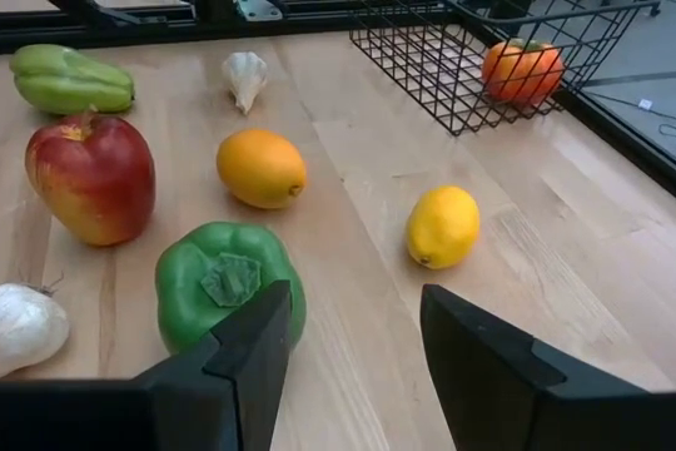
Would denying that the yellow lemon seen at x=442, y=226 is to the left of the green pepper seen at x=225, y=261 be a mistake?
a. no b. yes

a

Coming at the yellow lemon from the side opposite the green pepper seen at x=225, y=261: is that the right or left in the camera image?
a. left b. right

b

